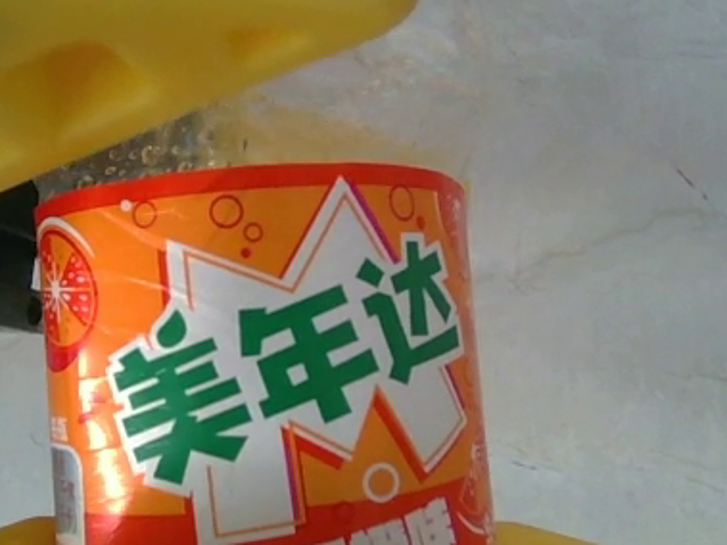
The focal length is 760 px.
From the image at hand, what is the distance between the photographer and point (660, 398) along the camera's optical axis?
0.248 m

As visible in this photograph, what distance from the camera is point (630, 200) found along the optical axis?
0.286m

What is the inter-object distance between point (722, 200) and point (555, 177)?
0.062m

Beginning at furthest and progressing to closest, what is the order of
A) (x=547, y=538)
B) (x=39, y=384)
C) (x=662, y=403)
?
(x=39, y=384), (x=662, y=403), (x=547, y=538)

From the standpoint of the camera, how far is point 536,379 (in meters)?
0.273

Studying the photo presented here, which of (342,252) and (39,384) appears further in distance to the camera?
(39,384)

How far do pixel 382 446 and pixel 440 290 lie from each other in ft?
0.054

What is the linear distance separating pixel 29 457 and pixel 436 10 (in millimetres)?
336

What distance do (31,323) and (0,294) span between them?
12mm

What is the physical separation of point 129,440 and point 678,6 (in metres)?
0.313

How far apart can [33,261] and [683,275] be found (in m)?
0.206

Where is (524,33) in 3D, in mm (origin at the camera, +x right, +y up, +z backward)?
(72, 109, -354)

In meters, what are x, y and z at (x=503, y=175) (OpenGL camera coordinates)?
(0.057, 0.040, -0.323)

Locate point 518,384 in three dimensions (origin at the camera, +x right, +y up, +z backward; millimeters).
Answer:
(54, -40, -275)

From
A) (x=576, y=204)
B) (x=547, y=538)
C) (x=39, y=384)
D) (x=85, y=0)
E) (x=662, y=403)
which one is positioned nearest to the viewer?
(x=85, y=0)

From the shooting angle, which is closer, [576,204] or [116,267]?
[116,267]

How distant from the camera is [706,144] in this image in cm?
28.0

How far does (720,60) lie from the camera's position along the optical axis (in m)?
0.293

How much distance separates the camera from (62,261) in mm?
69

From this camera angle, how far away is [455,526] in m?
0.071

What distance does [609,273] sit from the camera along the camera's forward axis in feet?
0.909

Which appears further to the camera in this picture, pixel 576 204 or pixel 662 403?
pixel 576 204

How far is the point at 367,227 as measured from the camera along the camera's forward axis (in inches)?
2.70
